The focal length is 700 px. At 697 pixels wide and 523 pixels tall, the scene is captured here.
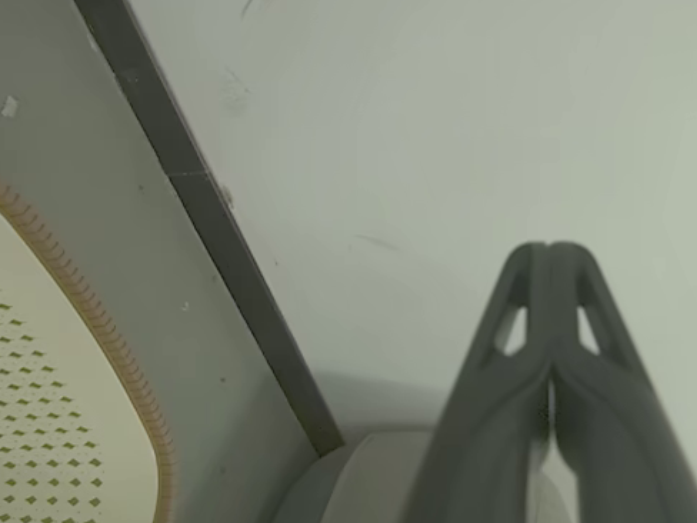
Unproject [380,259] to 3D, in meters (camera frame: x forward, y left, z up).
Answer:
(0.723, -0.032, 0.001)

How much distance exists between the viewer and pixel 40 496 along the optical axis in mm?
533

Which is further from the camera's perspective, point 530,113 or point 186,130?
point 186,130

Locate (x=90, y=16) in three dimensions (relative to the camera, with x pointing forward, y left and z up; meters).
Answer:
(0.644, 0.212, 0.206)

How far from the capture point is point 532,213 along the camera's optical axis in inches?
24.70

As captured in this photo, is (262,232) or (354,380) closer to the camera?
(262,232)

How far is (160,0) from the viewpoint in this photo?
2.027 ft

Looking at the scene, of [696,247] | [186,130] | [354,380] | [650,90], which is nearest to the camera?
[650,90]

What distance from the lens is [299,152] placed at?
26.43 inches

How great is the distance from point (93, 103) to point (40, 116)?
5.4cm

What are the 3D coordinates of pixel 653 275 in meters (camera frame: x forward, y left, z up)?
(0.624, -0.281, -0.018)

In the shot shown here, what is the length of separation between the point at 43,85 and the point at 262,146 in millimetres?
173

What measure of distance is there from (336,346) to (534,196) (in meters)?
0.307

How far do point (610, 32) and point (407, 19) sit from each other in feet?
0.530

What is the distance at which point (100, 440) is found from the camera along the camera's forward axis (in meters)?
0.515

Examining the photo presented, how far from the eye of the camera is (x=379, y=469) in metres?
0.777

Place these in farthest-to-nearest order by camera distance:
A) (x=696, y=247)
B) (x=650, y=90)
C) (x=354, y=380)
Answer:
(x=354, y=380) → (x=696, y=247) → (x=650, y=90)

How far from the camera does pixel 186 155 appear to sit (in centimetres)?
71.2

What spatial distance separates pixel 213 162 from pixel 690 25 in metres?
0.450

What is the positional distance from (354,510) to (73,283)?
1.330 feet

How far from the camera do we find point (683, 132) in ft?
1.724

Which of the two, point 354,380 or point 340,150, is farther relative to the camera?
point 354,380

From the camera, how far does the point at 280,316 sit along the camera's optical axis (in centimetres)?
81.8
